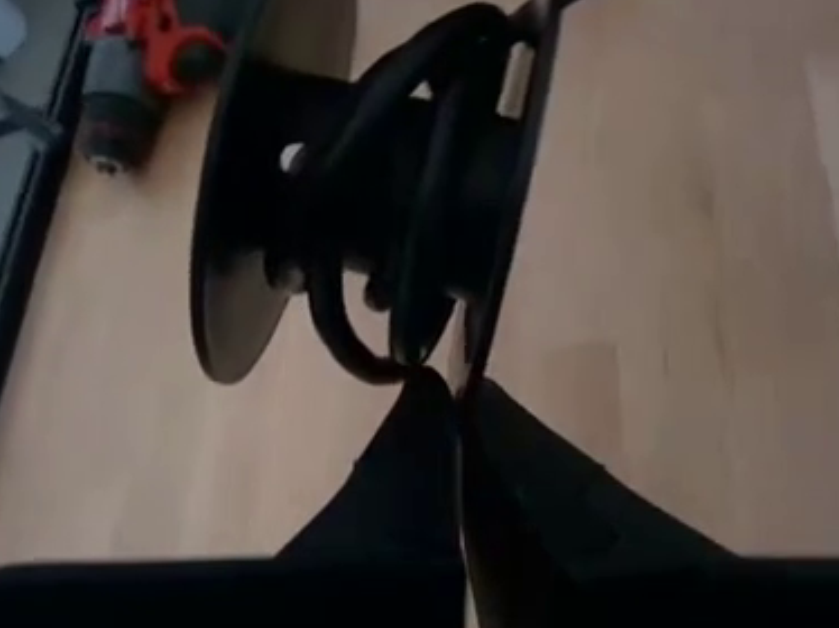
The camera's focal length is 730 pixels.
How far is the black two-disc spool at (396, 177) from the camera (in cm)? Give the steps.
True span ≈ 4.6 cm
Edge pixels: (212, 138), (523, 205)
Span in pixels = √((523 - 212)² + (205 - 138)²) = 318 px
Depth = focal length · true span / span in pixels = 730 · 4.6 / 318 = 10.6 cm
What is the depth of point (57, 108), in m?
0.532
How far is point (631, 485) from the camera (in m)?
0.279
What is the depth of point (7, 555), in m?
0.408
